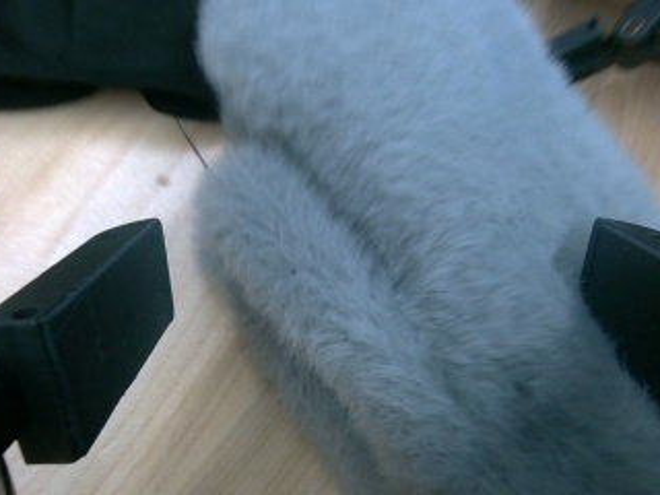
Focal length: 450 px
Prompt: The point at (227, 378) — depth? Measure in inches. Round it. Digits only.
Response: 5

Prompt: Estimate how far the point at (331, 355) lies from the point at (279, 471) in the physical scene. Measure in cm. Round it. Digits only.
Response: 5

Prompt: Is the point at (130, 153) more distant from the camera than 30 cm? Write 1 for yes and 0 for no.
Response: 0

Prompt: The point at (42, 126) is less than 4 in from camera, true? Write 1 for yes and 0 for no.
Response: 0

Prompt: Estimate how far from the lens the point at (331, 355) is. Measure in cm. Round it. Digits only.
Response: 8

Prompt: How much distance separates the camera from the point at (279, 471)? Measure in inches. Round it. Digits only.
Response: 5

